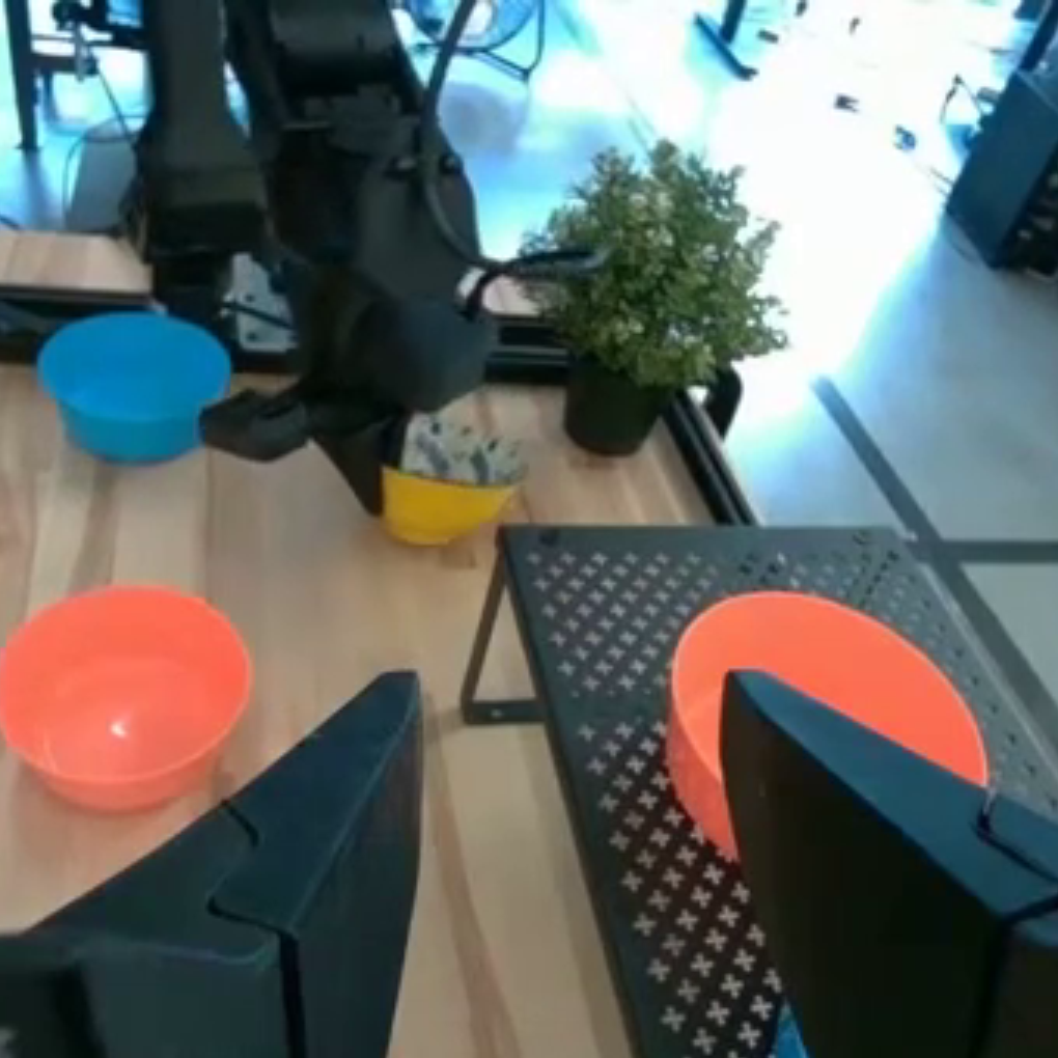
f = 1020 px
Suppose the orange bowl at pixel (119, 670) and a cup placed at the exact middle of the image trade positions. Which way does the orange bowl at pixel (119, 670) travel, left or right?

right

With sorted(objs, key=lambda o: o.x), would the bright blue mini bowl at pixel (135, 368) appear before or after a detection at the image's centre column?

before

